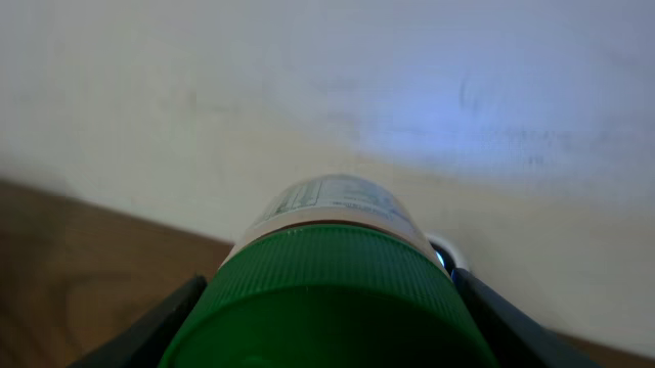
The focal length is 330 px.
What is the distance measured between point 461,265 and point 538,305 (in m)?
0.06

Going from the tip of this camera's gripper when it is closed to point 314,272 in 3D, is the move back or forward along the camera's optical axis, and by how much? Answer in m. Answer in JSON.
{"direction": "back", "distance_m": 0.034}

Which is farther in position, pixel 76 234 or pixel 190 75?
pixel 76 234

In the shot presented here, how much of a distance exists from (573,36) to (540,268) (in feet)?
0.46

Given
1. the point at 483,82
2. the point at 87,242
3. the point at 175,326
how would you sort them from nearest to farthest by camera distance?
the point at 175,326 < the point at 483,82 < the point at 87,242

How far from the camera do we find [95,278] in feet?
1.03

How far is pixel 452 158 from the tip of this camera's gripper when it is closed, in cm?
14.5

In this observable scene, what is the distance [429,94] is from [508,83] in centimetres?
4.1

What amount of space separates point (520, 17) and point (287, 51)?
133 millimetres

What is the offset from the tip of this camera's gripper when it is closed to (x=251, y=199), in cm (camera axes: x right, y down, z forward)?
(-6.6, -1.9, 20.7)

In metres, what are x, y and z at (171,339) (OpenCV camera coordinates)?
(-0.030, 0.031, 0.064)

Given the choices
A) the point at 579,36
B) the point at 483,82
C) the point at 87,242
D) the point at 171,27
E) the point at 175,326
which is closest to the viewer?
the point at 175,326

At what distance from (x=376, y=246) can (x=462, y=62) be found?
0.15 meters

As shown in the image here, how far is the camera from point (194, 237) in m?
0.36

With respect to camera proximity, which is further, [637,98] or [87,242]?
[87,242]

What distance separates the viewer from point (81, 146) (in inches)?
14.82

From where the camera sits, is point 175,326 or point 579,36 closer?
point 175,326

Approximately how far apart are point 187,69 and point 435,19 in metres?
0.19

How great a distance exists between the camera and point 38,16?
30.0cm

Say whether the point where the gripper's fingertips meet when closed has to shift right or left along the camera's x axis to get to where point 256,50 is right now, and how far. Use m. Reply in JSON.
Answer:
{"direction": "left", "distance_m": 0.047}

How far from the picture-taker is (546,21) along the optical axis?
0.16m

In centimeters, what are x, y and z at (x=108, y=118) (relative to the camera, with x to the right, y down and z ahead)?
(-21.6, -6.5, 33.0)

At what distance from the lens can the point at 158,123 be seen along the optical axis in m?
0.30

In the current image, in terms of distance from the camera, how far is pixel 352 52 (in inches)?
7.85

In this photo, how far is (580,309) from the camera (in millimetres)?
217

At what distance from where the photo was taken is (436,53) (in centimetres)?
18.2

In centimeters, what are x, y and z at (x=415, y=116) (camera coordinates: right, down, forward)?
(5.5, -4.1, 20.3)
